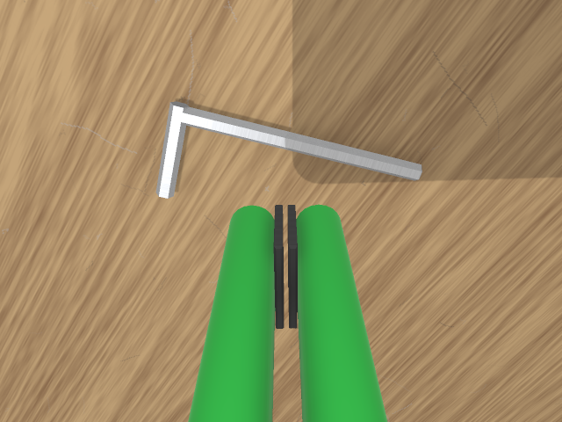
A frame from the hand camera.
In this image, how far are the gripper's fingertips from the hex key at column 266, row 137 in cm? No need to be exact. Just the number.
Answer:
4
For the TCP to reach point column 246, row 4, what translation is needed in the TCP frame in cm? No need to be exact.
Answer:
left by 1; up by 5; forward by 5
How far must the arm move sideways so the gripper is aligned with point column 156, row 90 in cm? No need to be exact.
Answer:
left by 4
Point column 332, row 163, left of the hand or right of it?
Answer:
right
